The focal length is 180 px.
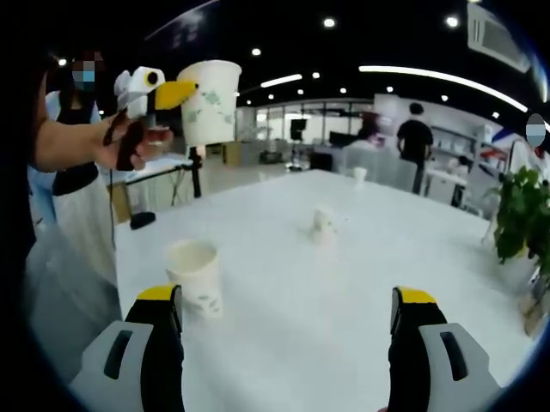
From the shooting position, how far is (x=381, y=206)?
25.45 inches

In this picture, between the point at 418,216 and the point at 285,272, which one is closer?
the point at 285,272

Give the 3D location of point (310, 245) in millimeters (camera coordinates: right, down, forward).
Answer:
(59, 86, 405)

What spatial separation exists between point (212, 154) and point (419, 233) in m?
6.760

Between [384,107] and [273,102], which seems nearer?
[384,107]

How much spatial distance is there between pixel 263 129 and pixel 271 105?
980 millimetres

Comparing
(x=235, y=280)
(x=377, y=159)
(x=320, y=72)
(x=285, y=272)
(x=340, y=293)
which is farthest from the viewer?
(x=320, y=72)

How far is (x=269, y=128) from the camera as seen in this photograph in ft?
19.174

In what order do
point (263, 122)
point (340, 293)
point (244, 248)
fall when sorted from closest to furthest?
1. point (340, 293)
2. point (244, 248)
3. point (263, 122)

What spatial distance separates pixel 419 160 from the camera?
1.787 meters

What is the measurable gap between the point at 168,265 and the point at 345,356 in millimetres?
248

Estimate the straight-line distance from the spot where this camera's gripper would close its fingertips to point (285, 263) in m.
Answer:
0.225

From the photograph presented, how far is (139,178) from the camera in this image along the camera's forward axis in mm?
450

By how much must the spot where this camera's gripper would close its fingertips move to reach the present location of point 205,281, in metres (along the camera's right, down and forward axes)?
(-0.101, 0.028, 0.054)

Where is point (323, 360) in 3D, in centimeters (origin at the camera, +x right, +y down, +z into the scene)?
(4.8, 18.7, 16.0)

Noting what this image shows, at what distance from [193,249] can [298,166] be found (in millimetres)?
5225

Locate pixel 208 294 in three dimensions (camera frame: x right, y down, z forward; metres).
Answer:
(-0.093, 0.106, 0.191)

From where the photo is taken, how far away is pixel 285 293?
0.892 ft

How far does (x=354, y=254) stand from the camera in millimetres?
371

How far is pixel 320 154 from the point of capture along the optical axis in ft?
14.716

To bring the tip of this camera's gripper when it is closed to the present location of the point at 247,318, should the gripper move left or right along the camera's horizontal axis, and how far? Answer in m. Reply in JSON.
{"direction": "left", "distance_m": 0.064}

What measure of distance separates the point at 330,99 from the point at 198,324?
653.3 cm

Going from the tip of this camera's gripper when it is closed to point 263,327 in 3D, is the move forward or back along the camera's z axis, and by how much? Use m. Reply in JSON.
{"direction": "forward", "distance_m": 0.083}

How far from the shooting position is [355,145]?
2.157 metres

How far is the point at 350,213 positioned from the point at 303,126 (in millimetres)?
4402

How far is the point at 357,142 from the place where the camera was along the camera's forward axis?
2.171 meters
